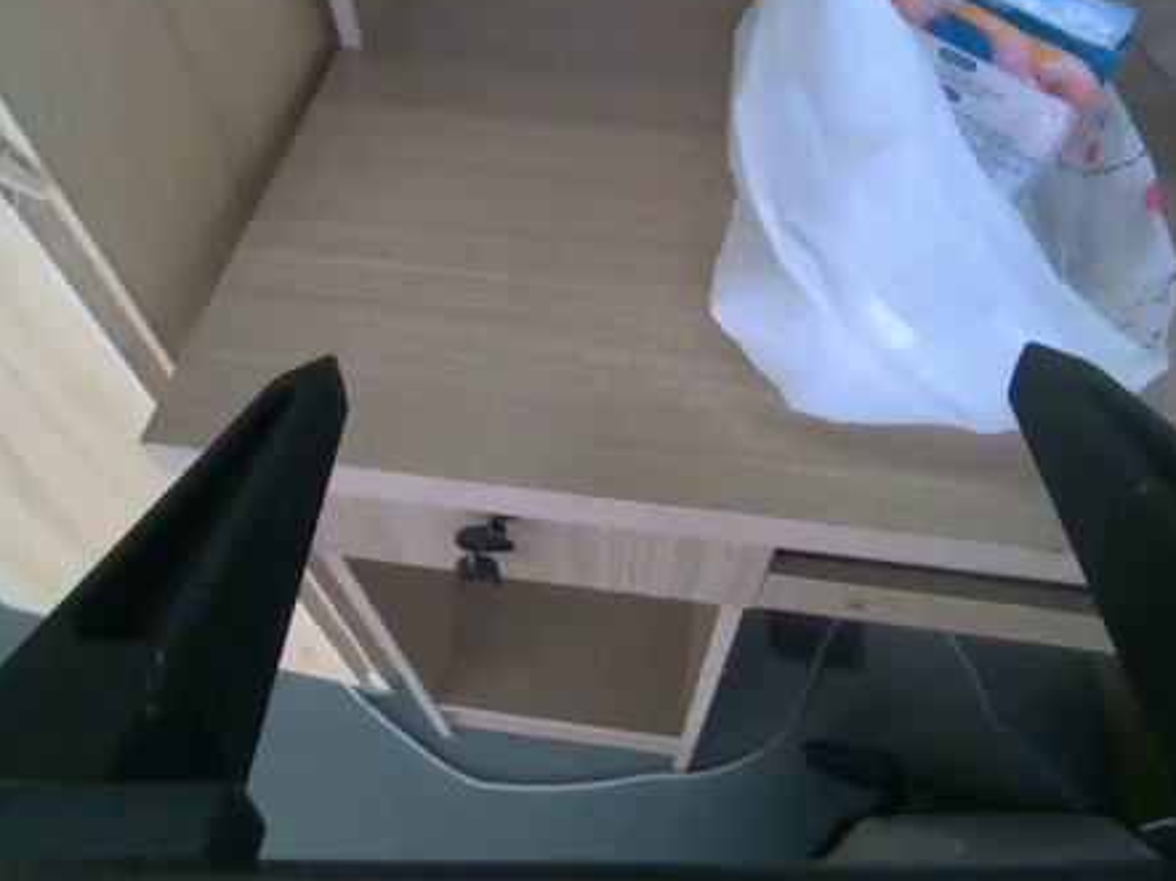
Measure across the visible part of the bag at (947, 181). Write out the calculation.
True size ~ 21.7 cm
Edges: (733, 162), (1159, 200)
Apparent size = sqrt((1159 - 733)**2 + (200 - 162)**2) = 428 px
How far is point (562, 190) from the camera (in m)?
0.51
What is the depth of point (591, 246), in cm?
48.5
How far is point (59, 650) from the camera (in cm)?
7.9
